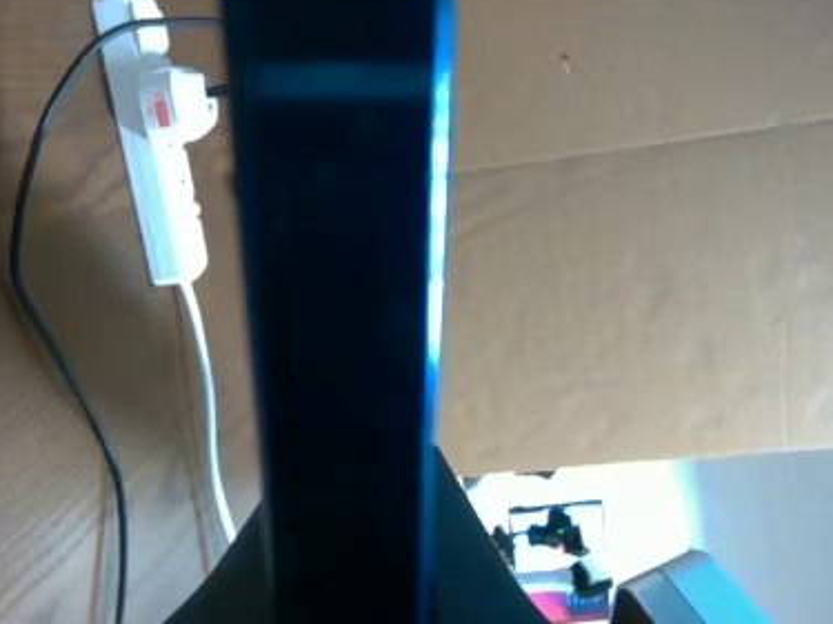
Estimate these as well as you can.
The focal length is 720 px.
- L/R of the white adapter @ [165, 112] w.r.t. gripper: Left
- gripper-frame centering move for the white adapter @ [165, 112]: 14.2 cm left, then 7.3 cm down
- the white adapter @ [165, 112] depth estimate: 48.3 cm
